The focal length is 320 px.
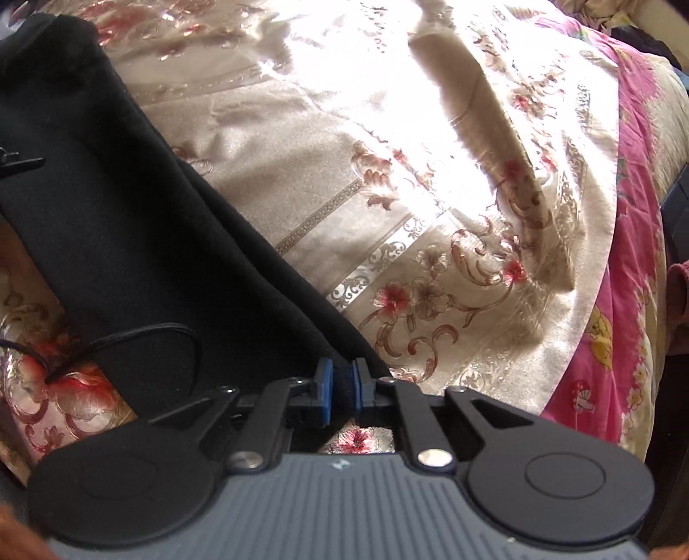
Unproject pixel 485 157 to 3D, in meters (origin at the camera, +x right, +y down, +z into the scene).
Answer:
(0.137, -0.122, 0.261)

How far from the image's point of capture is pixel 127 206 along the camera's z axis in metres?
0.168

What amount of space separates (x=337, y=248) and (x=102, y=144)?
22.5 cm

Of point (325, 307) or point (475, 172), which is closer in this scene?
point (325, 307)

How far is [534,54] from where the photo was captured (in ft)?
1.084

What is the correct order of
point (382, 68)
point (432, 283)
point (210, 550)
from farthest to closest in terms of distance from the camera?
point (382, 68)
point (432, 283)
point (210, 550)

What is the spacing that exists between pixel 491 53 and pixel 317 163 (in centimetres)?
32.9

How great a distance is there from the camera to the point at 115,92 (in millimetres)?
208

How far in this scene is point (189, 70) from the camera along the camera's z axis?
25.5cm

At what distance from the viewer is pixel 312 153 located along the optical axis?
23.8 centimetres

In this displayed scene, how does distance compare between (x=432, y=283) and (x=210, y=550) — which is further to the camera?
(x=432, y=283)

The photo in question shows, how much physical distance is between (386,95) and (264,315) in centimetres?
24.9

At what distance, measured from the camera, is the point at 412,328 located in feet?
0.725

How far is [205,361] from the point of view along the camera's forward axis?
0.493 feet

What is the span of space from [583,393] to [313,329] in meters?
0.246

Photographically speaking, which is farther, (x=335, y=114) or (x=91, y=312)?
(x=335, y=114)

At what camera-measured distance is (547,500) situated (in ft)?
0.124

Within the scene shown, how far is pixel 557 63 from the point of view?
32.0 centimetres

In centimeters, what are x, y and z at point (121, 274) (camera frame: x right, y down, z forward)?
(-13.1, -0.8, 16.0)

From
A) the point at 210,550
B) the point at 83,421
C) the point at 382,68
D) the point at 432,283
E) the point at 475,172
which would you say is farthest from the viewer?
the point at 382,68

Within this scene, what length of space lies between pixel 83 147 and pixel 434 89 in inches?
13.99

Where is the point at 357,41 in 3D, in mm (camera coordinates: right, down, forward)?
(22, -296, 302)

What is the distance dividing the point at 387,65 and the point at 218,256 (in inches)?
11.76
